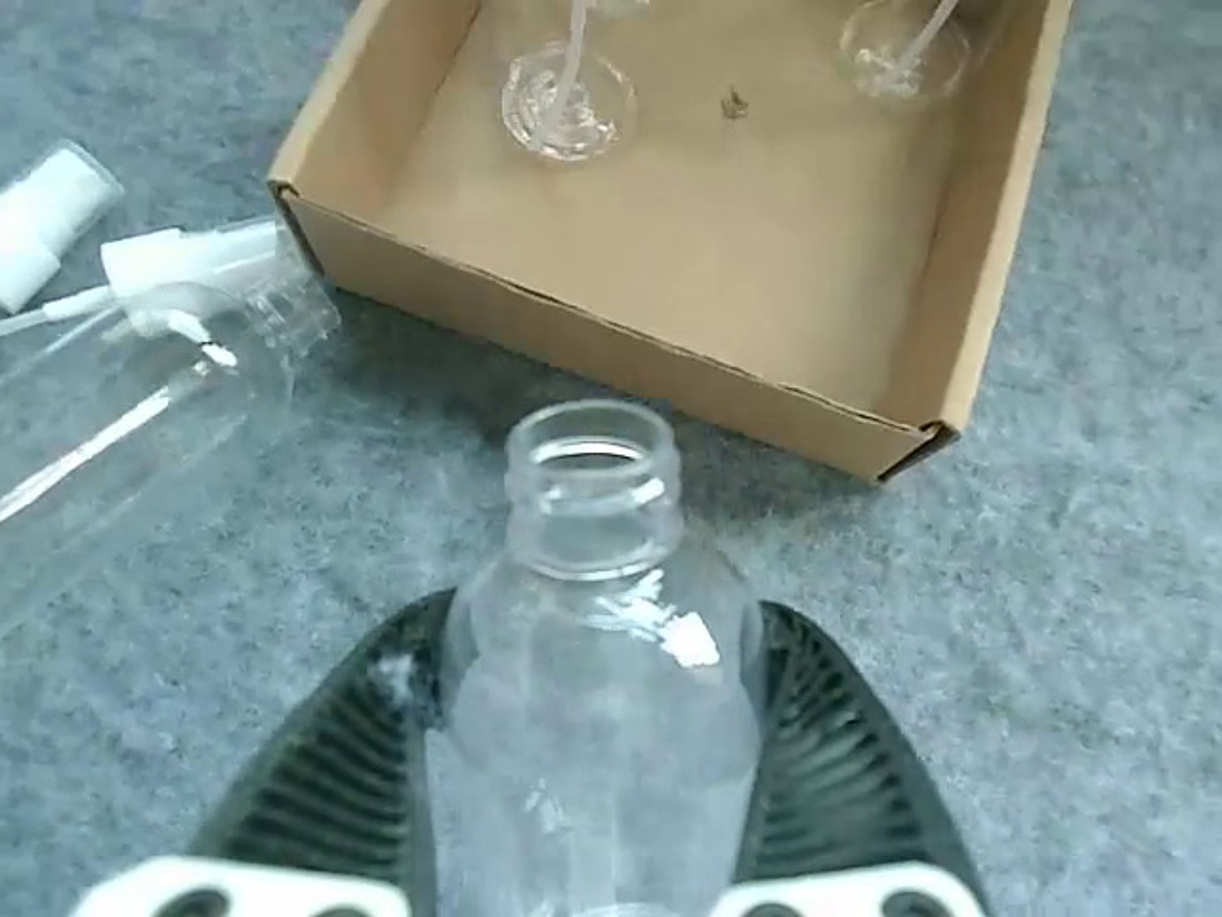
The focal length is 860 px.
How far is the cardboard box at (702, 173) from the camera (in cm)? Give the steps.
True size ≈ 15.4 cm
Opposite edges: (322, 78), (1015, 251)
Size in the image = √((1015 - 322)² + (251 - 78)²) = 714 px
Depth = focal length · true size / size in the image = 860 · 15.4 / 714 = 18.5 cm
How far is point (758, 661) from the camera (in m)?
0.11
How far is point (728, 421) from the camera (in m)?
0.21
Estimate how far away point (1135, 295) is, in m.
0.23
